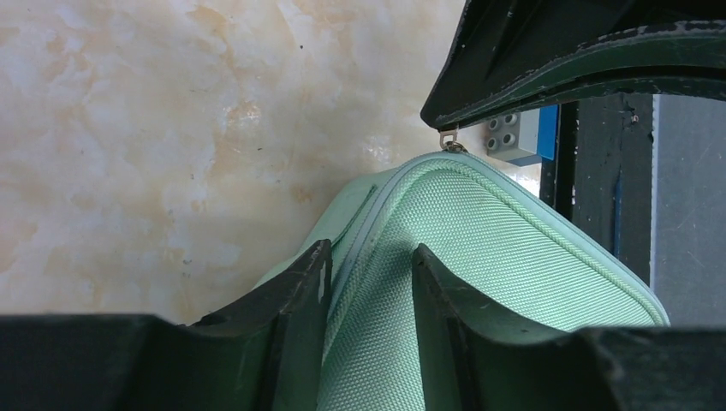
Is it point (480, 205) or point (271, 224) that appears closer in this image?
point (480, 205)

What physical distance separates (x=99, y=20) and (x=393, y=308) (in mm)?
206

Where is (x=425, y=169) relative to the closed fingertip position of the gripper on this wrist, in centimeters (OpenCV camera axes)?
(2.4, -3.5, 1.0)

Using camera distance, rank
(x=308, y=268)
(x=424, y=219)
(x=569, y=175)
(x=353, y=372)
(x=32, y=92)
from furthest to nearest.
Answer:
(x=569, y=175)
(x=32, y=92)
(x=424, y=219)
(x=353, y=372)
(x=308, y=268)

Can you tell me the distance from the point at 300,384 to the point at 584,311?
15.1 centimetres

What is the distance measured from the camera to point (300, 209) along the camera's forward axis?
228 millimetres

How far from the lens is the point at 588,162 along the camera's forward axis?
0.348 meters

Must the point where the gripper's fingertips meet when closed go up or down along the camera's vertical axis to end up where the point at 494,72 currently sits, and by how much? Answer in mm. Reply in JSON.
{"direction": "up", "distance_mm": 74}

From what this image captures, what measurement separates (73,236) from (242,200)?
0.082 m

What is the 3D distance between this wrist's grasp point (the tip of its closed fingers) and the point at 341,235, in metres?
0.017

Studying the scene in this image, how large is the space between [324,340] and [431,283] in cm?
4.7

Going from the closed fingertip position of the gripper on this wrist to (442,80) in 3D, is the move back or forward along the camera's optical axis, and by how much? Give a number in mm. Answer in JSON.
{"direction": "forward", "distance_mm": 22}

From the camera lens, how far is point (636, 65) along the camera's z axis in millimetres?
116

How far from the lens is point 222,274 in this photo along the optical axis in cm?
20.6

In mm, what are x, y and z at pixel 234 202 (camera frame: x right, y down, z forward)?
(-77, -2, 212)

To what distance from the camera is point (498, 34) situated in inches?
5.78

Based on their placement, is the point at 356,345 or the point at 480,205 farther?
the point at 480,205

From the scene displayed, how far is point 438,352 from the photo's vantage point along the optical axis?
0.086 metres

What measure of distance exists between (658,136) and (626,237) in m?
0.128

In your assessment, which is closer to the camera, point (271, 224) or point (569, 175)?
point (271, 224)

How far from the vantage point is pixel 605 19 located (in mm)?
116

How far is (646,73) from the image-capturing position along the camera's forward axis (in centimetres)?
12.2

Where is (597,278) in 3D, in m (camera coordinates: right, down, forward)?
(0.114, 0.037, 0.184)

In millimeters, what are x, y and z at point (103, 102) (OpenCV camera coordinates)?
(-136, -53, 187)

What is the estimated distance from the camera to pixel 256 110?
0.220 metres

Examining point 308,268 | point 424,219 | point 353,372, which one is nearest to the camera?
point 308,268

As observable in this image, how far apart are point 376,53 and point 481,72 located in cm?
12.2
